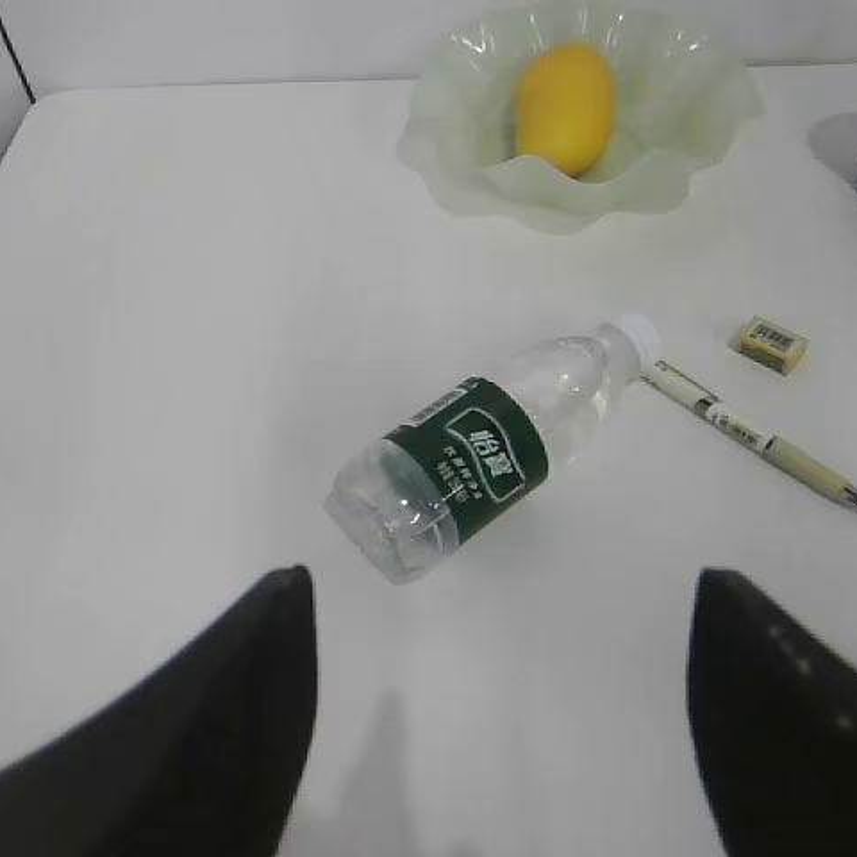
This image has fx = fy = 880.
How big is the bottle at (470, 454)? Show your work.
Actual size ≈ 18.4 cm
Edge pixels: (353, 541), (650, 323)
Size in pixels = √((650 − 353)² + (541 − 323)²) = 368 px
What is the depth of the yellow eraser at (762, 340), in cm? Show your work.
Actual size ≈ 3.4 cm
Edge pixels: (741, 330), (800, 360)
Size in pixels = √((800 − 741)² + (360 − 330)²) = 66 px
Distance = focal length × actual size ÷ size in pixels = 880 × 3.4 ÷ 66 = 45.3 cm
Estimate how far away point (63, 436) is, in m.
0.44
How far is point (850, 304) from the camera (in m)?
0.50
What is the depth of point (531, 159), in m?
0.49
